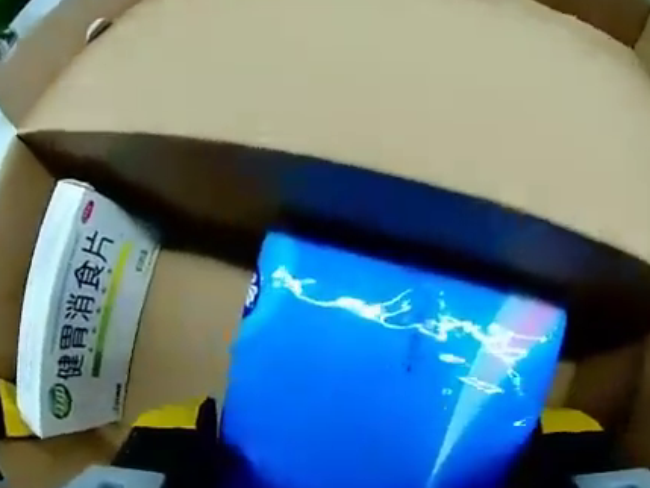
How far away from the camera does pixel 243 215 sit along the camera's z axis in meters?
0.104

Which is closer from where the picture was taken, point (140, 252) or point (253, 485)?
point (253, 485)

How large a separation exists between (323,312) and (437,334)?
3.1 centimetres

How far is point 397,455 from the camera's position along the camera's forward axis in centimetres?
6.9

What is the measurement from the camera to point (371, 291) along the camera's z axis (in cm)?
8.3

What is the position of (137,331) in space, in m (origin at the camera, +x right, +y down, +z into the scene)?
(-0.104, 0.046, 0.149)

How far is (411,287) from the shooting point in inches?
3.22

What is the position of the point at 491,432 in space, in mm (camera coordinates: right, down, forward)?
(45, 52, 68)

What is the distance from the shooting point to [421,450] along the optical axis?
2.71 inches

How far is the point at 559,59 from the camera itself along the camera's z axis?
0.069m

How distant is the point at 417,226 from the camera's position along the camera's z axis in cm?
7.0

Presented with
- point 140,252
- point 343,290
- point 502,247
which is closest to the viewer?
point 502,247

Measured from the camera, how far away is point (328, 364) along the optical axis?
3.11 inches

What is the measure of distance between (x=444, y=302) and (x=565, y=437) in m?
0.062

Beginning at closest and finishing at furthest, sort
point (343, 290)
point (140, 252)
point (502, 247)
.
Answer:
point (502, 247), point (343, 290), point (140, 252)

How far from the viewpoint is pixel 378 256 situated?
86 mm

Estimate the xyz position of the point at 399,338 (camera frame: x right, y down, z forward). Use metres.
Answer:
(0.019, 0.024, 0.078)

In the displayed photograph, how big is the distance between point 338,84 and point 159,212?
0.113 m

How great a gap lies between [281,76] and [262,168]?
23mm

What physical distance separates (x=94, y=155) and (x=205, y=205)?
4.8 centimetres

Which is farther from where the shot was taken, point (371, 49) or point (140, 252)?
point (140, 252)

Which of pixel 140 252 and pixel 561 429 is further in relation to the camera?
pixel 140 252

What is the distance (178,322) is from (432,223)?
0.440 ft
